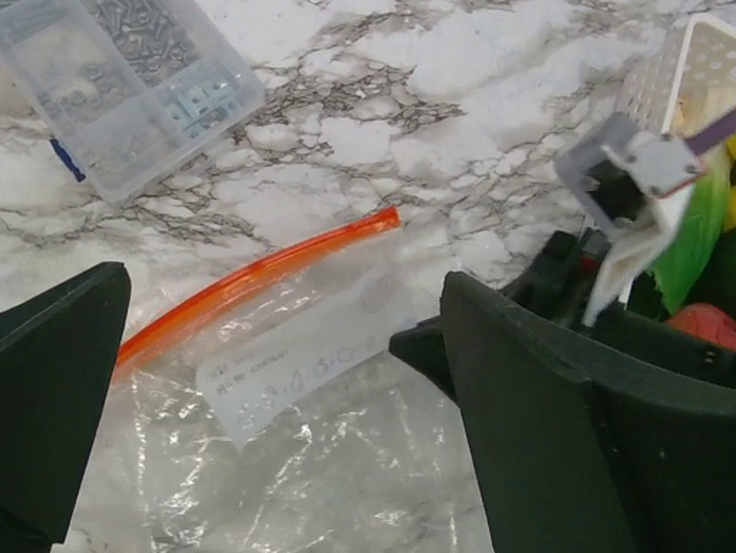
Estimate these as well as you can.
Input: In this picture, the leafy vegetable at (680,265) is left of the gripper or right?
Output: Right
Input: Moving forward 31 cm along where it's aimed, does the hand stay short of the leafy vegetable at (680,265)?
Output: No
